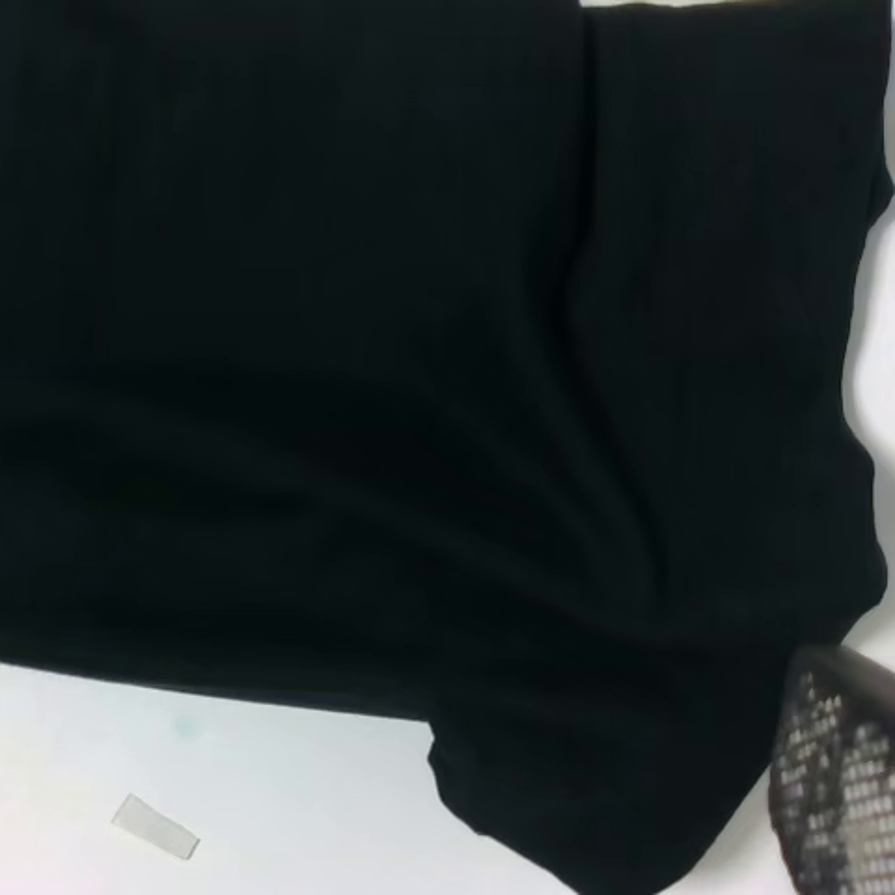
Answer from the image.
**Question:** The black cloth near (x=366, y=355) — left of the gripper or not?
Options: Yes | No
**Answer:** No

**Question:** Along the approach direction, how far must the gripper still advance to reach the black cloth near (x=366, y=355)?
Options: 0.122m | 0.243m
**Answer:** 0.243m

